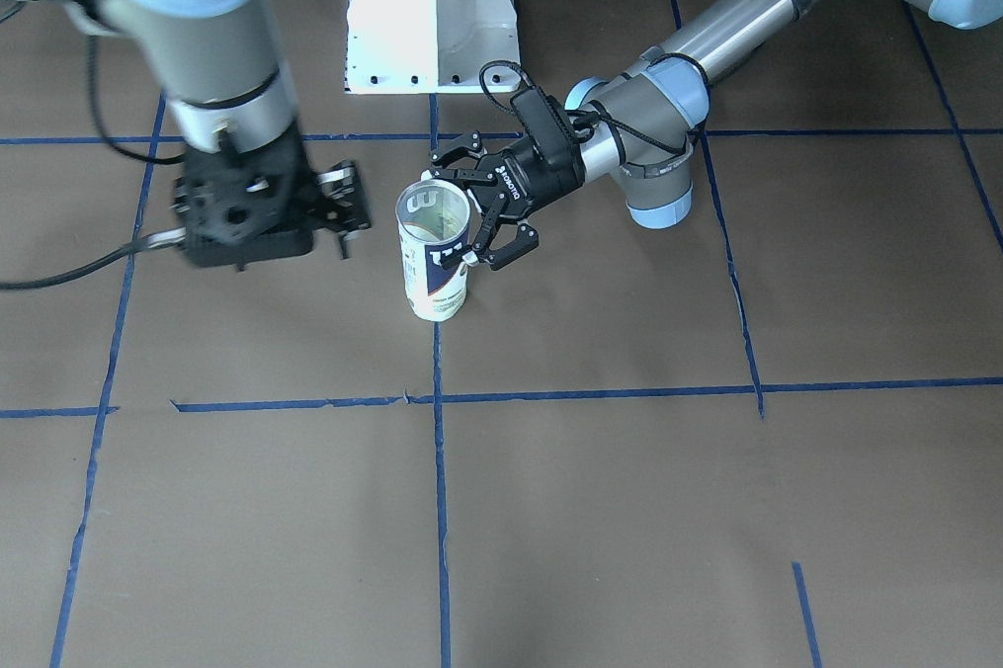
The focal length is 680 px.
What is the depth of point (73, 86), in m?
1.009
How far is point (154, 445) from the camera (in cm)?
79.6
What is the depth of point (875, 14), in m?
1.138
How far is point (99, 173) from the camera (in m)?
0.952
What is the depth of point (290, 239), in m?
0.439
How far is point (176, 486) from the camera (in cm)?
78.0
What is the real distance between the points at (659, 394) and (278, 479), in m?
0.470
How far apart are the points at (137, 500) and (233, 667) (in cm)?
21.5
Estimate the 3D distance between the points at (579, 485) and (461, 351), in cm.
21.7
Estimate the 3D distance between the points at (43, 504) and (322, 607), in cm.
33.6
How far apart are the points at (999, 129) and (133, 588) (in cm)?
134.9
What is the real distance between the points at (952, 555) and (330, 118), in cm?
97.8
